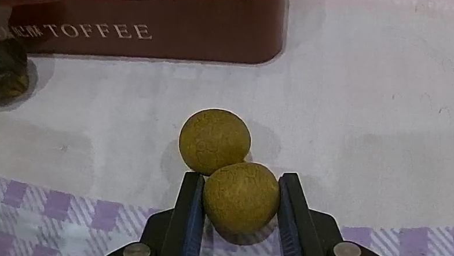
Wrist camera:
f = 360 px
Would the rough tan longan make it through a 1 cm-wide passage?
no
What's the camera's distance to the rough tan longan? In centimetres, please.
~10.7 cm
